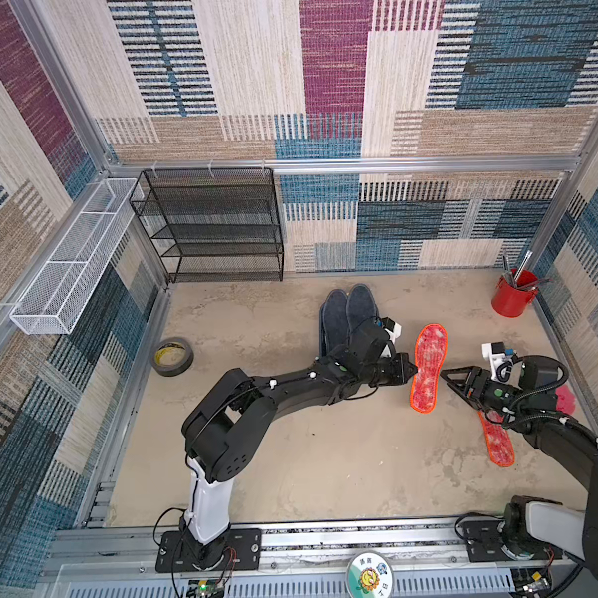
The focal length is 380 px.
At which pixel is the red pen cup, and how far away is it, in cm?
(516, 288), 104.8 cm
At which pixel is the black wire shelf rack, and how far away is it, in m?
(203, 221), 1.105 m
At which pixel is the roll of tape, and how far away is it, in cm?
(172, 356), 104.2 cm
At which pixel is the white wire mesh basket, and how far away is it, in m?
(55, 301), 0.721 m
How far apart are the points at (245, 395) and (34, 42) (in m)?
0.801
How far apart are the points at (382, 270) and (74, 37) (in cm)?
95.6
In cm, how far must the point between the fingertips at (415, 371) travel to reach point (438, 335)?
12.2
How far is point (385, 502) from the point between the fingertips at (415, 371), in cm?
28.8
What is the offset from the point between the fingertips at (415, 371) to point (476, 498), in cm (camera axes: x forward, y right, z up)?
-6.7, 11.6, -26.3
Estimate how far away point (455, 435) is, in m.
0.896
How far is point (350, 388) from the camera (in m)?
0.684
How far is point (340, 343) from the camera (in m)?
1.023
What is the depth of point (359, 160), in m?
0.973
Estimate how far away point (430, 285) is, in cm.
120.7
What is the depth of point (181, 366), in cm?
100.1
